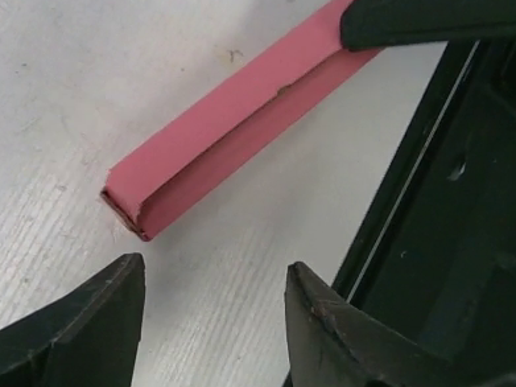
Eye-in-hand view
Sideways, where's the pink thin-card paper box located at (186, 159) compared to the fingertips? Tell me briefly. -> 1.0 centimetres left, more or less.
Need depth of the pink thin-card paper box from the camera. Tell me briefly. -> Looks like 17.6 centimetres.
